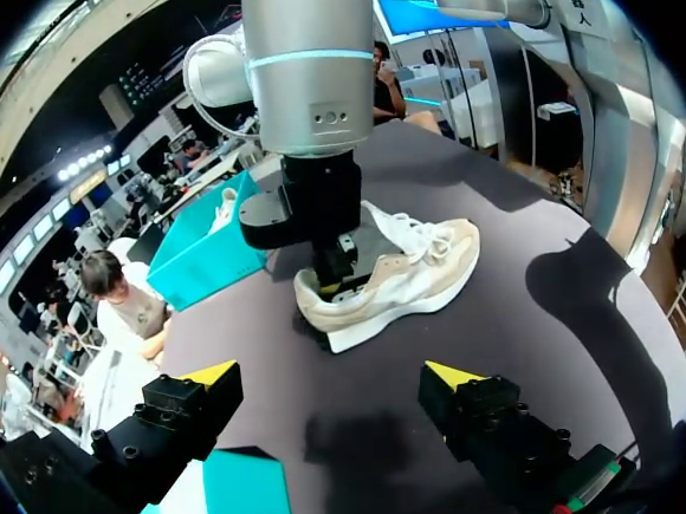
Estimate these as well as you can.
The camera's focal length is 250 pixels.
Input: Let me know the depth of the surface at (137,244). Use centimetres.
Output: Around 149.8 centimetres
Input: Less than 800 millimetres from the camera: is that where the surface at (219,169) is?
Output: No
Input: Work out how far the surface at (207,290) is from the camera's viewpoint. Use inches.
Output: Around 21.6 inches
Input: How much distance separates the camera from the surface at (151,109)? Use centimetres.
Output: Around 394.7 centimetres
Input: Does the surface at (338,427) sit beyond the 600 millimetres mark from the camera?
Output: No
